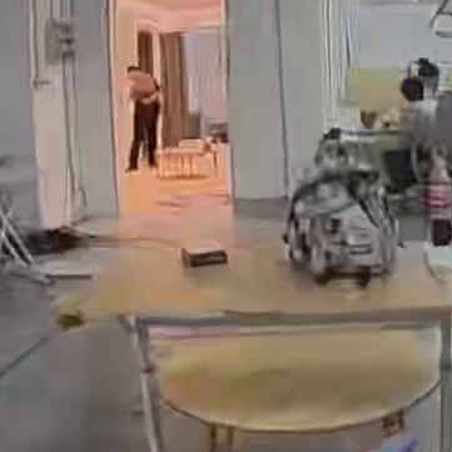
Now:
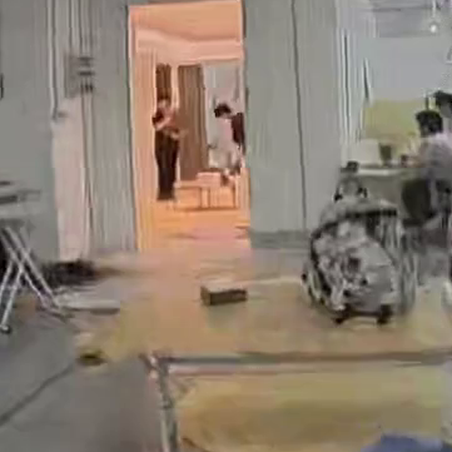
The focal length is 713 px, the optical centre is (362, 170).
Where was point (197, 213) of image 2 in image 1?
[179, 181]
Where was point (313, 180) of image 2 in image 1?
[295, 148]
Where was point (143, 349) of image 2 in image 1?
[123, 311]
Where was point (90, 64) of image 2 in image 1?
[71, 31]
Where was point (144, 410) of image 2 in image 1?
[126, 374]
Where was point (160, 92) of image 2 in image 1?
[141, 58]
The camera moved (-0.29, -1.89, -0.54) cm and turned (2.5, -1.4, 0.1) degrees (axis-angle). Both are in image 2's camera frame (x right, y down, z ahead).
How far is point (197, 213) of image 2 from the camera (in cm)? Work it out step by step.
Same point in image 1: (179, 181)
Lens distortion: small
Corrected for the turn = (179, 181) rotated by (-2.5, 1.4, -0.1) degrees = (197, 212)
Shift in y = 212 - 213 = -1 px, too small to triangulate
Depth by eye ≈ 688.6 cm
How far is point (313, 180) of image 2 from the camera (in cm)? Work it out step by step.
Same point in image 1: (295, 148)
Lens distortion: small
Corrected for the turn = (295, 148) rotated by (-2.5, 1.4, -0.1) degrees = (313, 179)
Shift in y = 179 - 180 = -1 px, too small to triangulate
Depth by eye ≈ 650.8 cm
